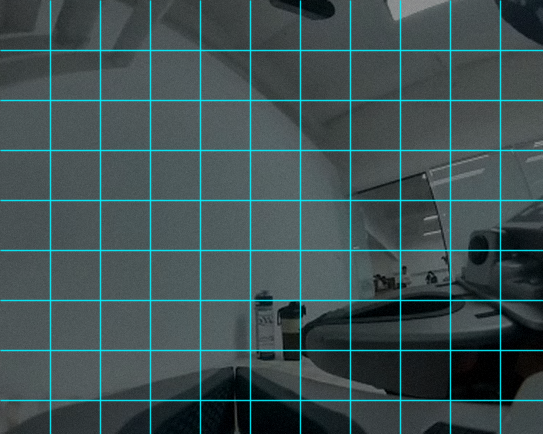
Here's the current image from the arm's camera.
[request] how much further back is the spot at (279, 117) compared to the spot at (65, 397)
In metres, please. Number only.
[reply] 1.470
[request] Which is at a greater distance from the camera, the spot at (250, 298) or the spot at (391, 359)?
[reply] spot at (250, 298)
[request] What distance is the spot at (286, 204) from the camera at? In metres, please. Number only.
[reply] 1.339
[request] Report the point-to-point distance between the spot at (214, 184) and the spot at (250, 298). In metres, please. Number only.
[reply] 0.502
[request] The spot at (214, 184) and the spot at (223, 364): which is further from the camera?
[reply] spot at (214, 184)
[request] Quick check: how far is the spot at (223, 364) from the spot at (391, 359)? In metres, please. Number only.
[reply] 0.734
